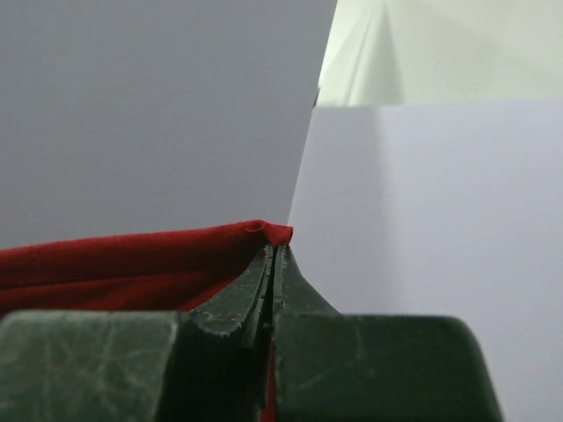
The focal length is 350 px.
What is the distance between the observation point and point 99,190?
2.116 feet

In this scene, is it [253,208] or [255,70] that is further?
[253,208]

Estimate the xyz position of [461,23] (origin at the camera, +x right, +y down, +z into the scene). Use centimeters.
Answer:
(31.2, -33.5, 61.8)

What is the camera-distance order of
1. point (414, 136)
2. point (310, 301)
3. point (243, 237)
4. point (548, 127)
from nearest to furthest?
point (310, 301), point (243, 237), point (548, 127), point (414, 136)

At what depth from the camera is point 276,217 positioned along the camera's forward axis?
825 millimetres

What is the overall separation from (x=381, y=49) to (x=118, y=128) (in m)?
0.552

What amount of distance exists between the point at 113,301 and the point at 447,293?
0.507 metres

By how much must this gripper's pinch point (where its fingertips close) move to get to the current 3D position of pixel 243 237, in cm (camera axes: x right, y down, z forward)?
(-1.5, -0.6, 0.7)

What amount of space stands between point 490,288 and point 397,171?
247 millimetres

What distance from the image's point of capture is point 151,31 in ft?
2.093

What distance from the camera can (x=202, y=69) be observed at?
2.259 feet

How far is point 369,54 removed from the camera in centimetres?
74.4

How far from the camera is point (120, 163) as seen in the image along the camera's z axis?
2.145ft

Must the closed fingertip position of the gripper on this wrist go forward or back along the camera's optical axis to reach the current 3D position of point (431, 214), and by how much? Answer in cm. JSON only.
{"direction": "forward", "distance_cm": 42.9}

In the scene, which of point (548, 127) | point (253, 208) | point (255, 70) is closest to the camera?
point (548, 127)

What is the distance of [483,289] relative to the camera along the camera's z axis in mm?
505

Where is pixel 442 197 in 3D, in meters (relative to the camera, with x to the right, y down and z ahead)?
(0.256, -0.020, 0.572)

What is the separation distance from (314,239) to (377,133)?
250 millimetres

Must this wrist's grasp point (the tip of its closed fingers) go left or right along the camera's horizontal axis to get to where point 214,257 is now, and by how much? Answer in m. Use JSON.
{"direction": "left", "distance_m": 0.029}

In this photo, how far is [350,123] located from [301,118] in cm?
13.0

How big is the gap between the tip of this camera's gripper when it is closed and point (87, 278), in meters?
0.089

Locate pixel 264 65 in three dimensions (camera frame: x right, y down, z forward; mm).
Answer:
(-52, -307, 737)

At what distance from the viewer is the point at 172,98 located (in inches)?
26.59

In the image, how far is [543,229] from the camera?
47.8cm

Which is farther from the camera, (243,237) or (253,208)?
(253,208)

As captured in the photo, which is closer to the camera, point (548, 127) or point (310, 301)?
point (310, 301)
